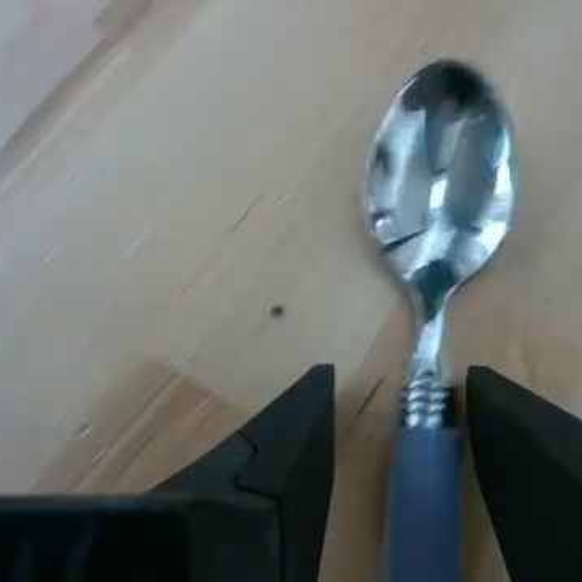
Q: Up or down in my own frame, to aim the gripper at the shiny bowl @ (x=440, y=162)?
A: Up
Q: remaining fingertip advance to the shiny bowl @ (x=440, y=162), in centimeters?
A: 2.1 cm
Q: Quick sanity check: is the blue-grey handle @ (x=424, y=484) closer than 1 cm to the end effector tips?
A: No
